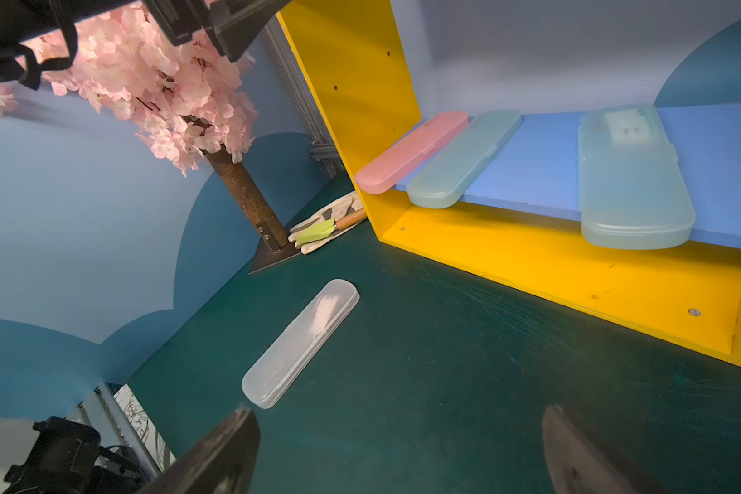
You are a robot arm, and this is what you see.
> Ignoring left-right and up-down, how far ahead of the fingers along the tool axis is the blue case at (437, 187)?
Still 31.8 centimetres.
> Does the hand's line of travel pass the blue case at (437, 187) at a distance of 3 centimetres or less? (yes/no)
No
